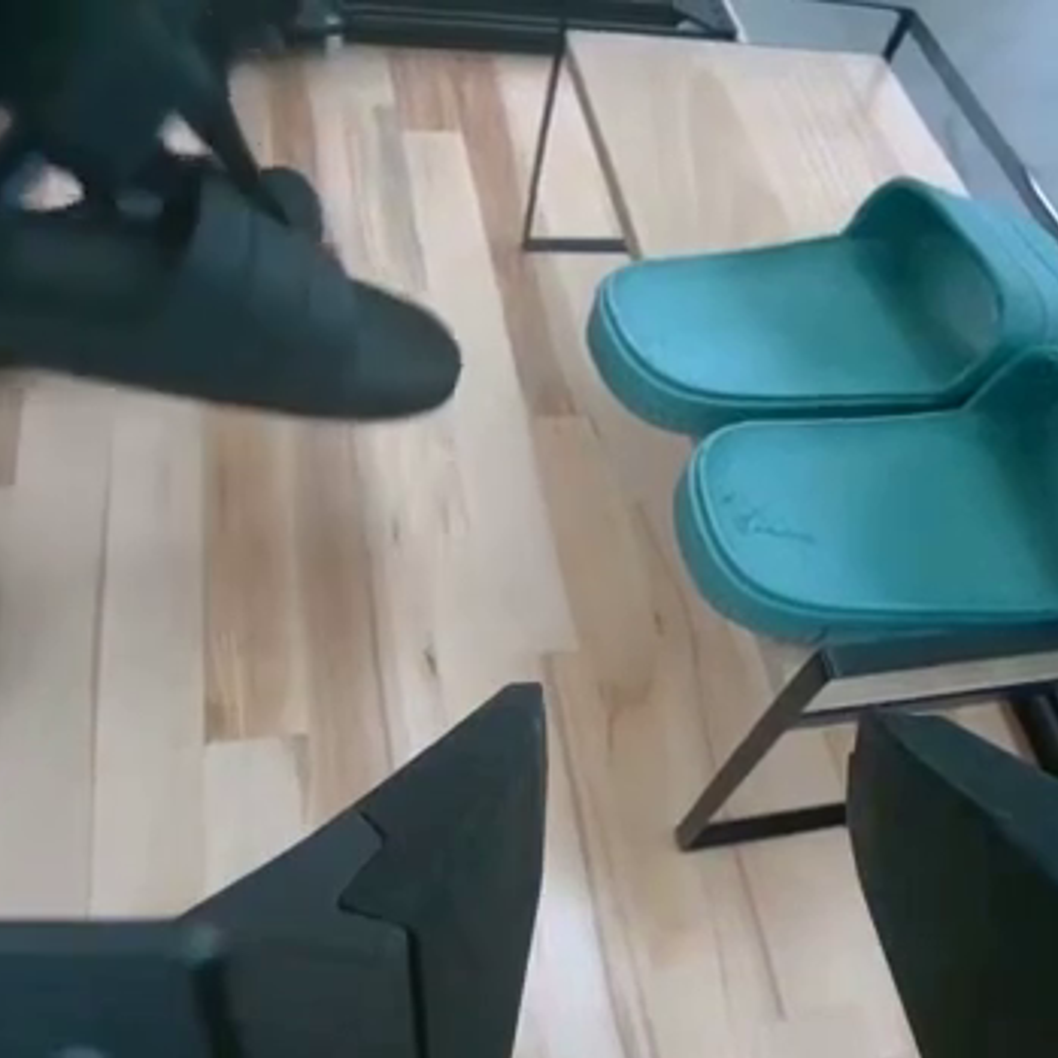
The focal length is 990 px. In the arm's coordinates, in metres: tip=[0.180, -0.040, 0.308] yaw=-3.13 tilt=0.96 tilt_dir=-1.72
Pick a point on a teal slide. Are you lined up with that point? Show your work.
Teal slide: at (1056, 501)
Spot straight below the gripper: (447, 1055)
Error right in the picture ≈ 0.193 m
Error up in the picture ≈ 0.168 m
Picture right, in the arm's axes = (cos(yaw), sin(yaw)) = (cos(-3.13), sin(-3.13)) = (-1.000, -0.012)
Picture up, in the arm's axes = (-sin(yaw), cos(yaw)) = (0.012, -1.000)
Move = error right × picture right + error up × picture up = 0.193 × (-1.000, -0.012) + 0.168 × (0.012, -1.000) = (-0.191, -0.170) m
Goal = tip + move = (0.180, -0.040) + (-0.191, -0.170) = (-0.011, -0.210) m
Distance to move = √((-0.191)² + (-0.170)²) = 0.256 m
Lined up (within 0.02 m)? 0.256 ≥ 0.02, so no
